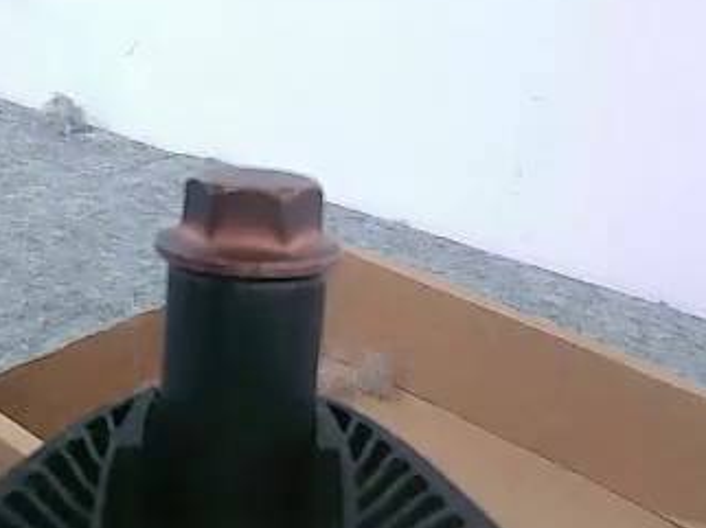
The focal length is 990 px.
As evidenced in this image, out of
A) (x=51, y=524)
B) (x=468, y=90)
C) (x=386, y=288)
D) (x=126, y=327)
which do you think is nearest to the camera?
(x=51, y=524)

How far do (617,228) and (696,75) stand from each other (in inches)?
3.06

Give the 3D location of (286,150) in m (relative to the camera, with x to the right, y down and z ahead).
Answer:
(-0.036, -0.062, 0.533)

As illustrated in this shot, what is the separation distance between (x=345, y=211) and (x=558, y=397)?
0.739 feet

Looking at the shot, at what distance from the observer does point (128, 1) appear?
0.547m

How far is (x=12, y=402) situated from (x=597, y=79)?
12.14 inches

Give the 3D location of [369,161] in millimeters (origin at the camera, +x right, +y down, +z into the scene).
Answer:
(9, -54, 513)

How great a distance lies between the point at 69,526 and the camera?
0.314 ft

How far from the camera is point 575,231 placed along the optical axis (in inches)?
18.78

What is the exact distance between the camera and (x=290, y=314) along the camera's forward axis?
0.108 metres

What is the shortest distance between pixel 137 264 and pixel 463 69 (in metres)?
0.183

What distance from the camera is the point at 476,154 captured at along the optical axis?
19.16 inches

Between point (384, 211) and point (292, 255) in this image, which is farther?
point (384, 211)

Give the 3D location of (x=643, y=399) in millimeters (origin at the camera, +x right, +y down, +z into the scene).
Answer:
(86, 40, 301)

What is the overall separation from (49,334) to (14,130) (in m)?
0.233

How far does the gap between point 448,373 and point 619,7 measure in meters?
0.201

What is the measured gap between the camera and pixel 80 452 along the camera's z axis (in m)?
0.108

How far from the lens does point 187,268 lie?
0.107 metres

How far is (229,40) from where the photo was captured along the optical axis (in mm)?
527

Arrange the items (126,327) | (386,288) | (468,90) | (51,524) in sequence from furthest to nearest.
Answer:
(468,90)
(386,288)
(126,327)
(51,524)

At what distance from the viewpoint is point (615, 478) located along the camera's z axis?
0.314 meters

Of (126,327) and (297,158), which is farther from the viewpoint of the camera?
(297,158)

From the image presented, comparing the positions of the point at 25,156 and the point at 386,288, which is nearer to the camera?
the point at 386,288
